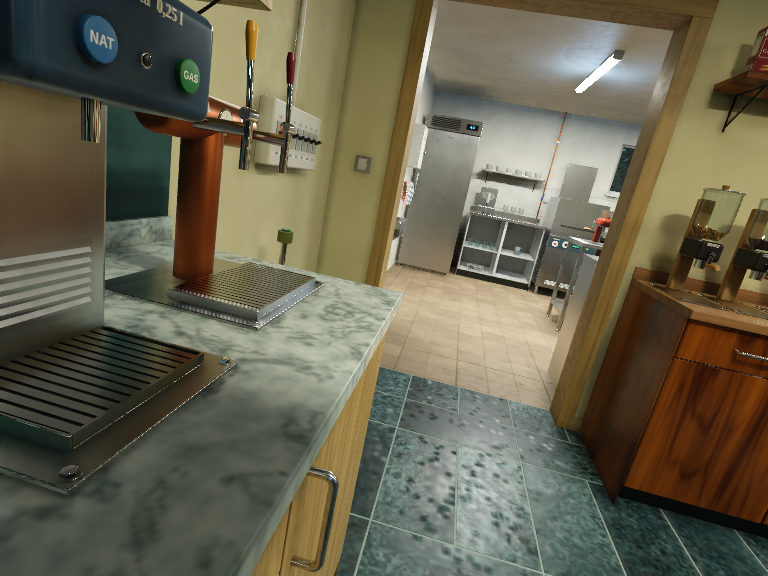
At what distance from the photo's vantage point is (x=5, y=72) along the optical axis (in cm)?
26.6

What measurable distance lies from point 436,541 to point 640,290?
1463 millimetres

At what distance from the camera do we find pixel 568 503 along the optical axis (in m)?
1.758

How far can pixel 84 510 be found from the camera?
298 mm

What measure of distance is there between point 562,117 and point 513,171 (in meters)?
0.927

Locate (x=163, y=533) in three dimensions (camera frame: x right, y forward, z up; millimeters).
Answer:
(-153, 292, -171)

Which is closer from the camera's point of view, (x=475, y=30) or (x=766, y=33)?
(x=766, y=33)

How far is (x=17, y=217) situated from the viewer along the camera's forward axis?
1.288 ft

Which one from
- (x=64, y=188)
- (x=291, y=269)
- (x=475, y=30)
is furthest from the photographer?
(x=475, y=30)

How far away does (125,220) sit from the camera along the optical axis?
3.074ft

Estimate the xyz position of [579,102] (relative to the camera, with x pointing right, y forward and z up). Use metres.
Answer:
(2.360, 5.066, 2.239)

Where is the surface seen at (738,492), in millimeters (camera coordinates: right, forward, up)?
(1426, 1688, -822)

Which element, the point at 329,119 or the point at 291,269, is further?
the point at 329,119

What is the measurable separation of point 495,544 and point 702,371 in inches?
40.24

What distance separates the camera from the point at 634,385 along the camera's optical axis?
1.850 metres

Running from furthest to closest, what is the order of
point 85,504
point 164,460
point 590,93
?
1. point 590,93
2. point 164,460
3. point 85,504

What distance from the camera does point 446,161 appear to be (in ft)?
17.608

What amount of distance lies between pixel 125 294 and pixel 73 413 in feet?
1.188

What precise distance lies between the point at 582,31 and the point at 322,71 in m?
2.289

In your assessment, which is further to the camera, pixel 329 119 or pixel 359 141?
pixel 359 141

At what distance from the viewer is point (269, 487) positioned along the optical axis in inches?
13.78

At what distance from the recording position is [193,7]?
3.313 feet

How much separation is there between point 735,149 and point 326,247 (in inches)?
79.95
